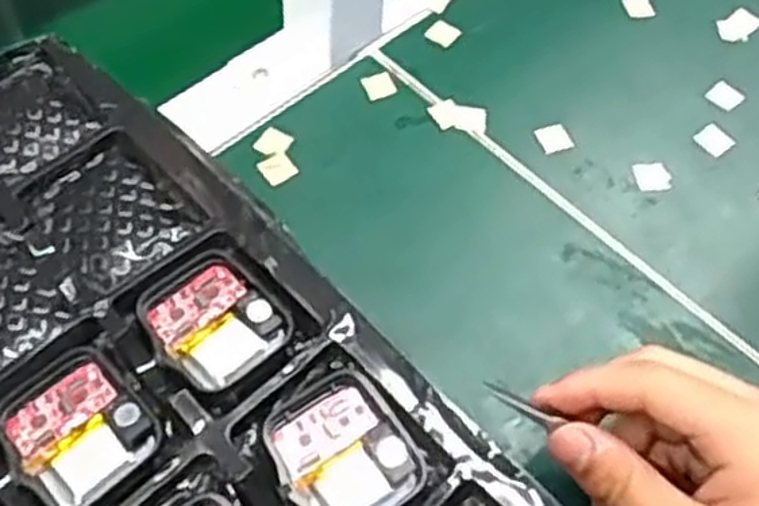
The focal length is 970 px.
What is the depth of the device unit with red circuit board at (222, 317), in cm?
30.1
